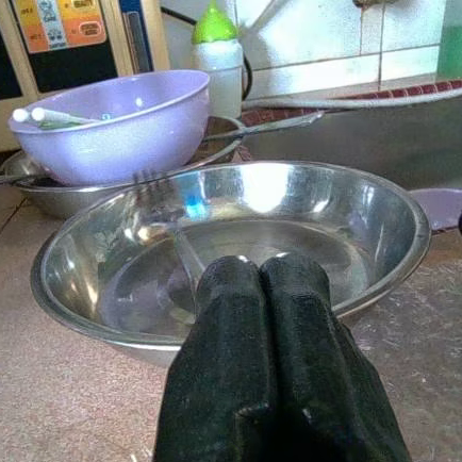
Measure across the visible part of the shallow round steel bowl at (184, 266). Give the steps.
Physical span ≈ 15.1 cm
Edges: (40, 304), (418, 205)
Span in pixels = √((418 − 40)² + (304 − 205)²) = 391 px
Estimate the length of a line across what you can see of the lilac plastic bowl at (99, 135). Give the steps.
Physical span ≈ 12.0 cm
Edges: (26, 152), (207, 111)
Span in pixels = √((207 − 26)² + (152 − 111)²) = 186 px
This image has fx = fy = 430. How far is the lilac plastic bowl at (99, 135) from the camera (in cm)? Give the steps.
Distance = focal length × physical span / span in pixels = 430 × 12.0 / 186 = 27.7 cm
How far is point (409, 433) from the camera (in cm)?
12.7
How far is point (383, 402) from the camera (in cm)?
6.3
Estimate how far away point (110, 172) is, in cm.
27.4
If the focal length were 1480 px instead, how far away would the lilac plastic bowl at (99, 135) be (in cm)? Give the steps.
Distance = focal length × physical span / span in pixels = 1480 × 12.0 / 186 = 95.5 cm
